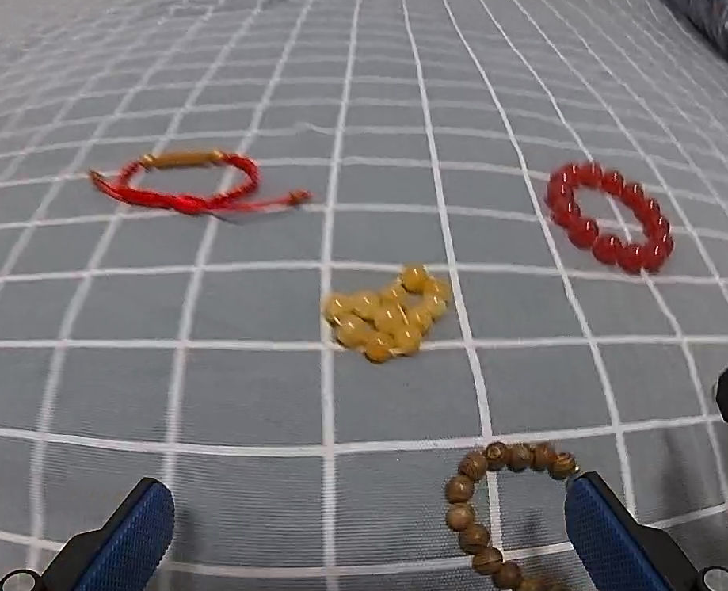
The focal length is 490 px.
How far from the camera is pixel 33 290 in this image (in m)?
0.173

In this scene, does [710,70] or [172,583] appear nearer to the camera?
[172,583]

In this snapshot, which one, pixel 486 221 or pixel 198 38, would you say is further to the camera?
pixel 198 38

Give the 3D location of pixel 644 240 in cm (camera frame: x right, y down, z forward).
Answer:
(14.3, -3.2, 22.0)

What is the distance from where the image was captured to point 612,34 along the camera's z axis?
0.490 m

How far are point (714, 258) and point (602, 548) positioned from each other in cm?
20.6

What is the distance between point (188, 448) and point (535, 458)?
108 mm

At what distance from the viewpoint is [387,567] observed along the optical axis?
12.0 cm

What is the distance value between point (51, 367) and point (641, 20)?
816 millimetres

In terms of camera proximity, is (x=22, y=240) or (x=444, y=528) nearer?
(x=444, y=528)

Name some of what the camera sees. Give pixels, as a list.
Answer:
- red bead bracelet (609,226)
- red cord bracelet (189,184)
- brown wooden bead bracelet (495,527)

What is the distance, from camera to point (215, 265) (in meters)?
0.184

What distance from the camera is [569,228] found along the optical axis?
0.214 meters

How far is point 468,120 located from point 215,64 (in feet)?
0.630

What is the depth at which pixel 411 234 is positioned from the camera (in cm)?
20.3

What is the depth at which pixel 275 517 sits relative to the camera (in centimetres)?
12.7

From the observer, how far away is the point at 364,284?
0.182 m

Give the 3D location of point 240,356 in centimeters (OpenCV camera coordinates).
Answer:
(-4.1, 2.0, 15.9)
